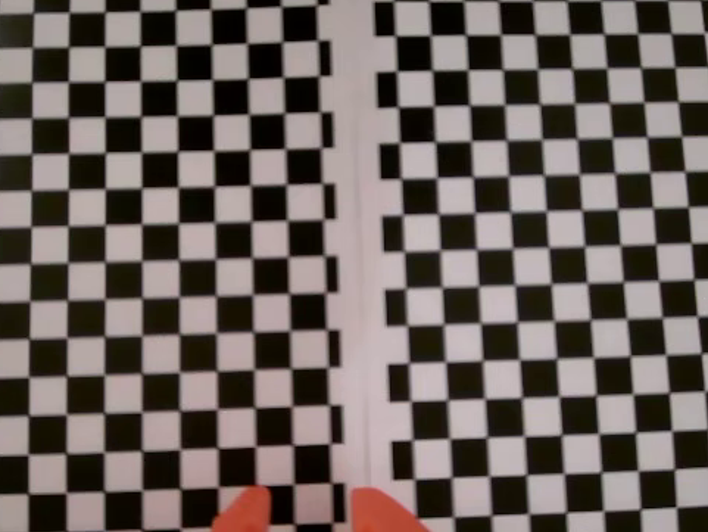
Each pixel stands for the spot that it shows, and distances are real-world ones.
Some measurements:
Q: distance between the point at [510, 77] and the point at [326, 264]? 0.05 metres
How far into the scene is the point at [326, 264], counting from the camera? 0.09 metres
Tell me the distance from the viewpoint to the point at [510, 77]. 0.10 metres
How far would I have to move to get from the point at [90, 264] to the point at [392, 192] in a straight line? 0.06 metres
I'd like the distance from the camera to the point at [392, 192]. 0.09 metres
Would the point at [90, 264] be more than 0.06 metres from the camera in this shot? yes
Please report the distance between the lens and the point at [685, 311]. 0.10 metres
